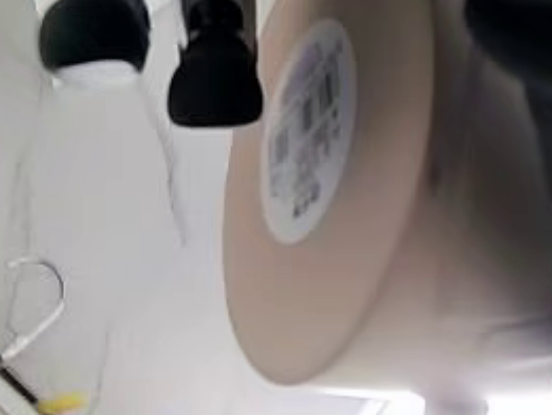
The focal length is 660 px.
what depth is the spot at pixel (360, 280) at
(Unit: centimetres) I'd say 9.8 centimetres.
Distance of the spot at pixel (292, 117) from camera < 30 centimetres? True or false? True
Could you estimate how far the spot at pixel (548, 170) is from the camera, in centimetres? I'd estimate 7.7 centimetres.
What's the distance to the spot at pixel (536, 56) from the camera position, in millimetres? The depth is 63 millimetres.
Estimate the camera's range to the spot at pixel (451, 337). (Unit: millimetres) It's about 99 millimetres away.
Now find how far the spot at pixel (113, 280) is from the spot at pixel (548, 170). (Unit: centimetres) About 224.5 centimetres apart.
